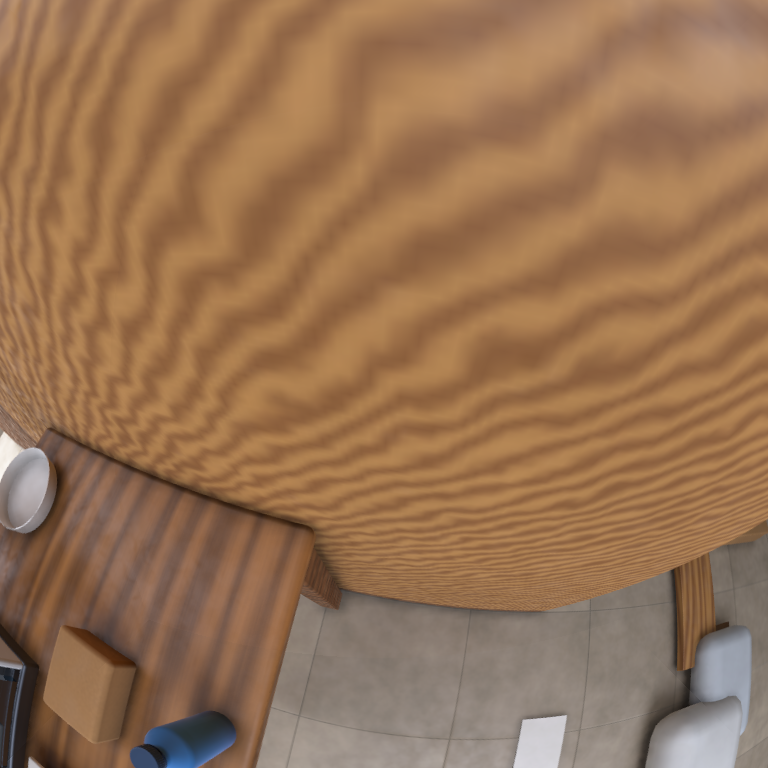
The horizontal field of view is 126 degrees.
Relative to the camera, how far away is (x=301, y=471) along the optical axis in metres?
0.289

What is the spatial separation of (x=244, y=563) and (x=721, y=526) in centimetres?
61.7

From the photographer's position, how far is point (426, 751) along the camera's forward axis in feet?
1.984

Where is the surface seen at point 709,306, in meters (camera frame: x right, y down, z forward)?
(0.143, -0.034, 0.103)

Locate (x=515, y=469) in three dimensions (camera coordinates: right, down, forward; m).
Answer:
(0.091, 0.059, 0.225)

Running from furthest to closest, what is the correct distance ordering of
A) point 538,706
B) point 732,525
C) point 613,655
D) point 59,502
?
1. point 613,655
2. point 538,706
3. point 59,502
4. point 732,525

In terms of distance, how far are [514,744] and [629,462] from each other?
1.142 m

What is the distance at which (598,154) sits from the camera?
0.261ft

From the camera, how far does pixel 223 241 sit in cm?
13.2

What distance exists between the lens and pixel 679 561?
1.271 ft

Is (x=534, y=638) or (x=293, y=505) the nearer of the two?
(x=293, y=505)

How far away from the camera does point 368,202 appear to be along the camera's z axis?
11.1 cm

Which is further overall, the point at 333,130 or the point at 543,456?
the point at 543,456

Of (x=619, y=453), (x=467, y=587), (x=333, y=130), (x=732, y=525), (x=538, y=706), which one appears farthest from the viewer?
(x=538, y=706)

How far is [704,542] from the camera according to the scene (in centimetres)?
31.5

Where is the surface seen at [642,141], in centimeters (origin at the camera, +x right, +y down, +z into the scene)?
(8.3, -7.8, 7.0)

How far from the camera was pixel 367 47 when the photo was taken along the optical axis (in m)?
0.069

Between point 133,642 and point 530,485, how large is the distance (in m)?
0.496

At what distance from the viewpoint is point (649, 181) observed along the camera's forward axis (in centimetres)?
7.9

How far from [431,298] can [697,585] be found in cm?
164.1

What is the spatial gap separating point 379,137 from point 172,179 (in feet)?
0.292

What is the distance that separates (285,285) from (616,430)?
0.198 metres

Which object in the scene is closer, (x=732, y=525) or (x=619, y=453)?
(x=619, y=453)
